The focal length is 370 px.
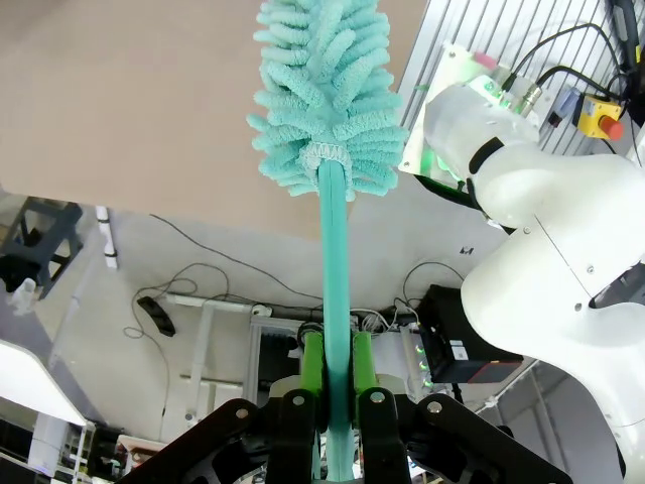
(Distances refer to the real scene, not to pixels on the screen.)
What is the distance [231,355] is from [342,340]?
2.341 meters

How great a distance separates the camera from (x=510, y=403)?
2956mm

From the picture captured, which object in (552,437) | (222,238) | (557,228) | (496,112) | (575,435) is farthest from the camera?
(552,437)

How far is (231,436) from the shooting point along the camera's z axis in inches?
3.68

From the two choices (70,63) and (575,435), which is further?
(575,435)

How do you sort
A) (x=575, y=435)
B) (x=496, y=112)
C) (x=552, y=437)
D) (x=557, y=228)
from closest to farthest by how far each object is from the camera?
1. (x=557, y=228)
2. (x=496, y=112)
3. (x=575, y=435)
4. (x=552, y=437)

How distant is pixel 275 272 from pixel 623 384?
1.651 meters

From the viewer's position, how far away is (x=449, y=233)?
5.497 feet

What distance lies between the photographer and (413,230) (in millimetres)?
1650

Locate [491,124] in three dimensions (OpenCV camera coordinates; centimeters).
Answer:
(22.0, -16.7, 44.0)

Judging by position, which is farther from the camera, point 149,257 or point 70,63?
point 149,257

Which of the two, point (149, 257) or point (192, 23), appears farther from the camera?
point (149, 257)

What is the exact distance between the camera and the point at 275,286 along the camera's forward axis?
188.0 cm

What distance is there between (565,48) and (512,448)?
2.239 ft

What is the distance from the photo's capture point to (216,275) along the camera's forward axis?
5.959ft

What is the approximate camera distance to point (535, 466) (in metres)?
0.070

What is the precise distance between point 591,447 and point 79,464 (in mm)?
5346

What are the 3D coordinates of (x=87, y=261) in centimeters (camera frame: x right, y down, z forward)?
(-131.2, 7.2, 169.6)

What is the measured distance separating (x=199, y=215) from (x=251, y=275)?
4.369 ft

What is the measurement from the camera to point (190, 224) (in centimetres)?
159.4

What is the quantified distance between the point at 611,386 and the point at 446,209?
1367mm

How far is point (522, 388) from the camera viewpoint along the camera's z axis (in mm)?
2878

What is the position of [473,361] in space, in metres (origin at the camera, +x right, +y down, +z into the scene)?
(0.699, 0.544, 1.612)
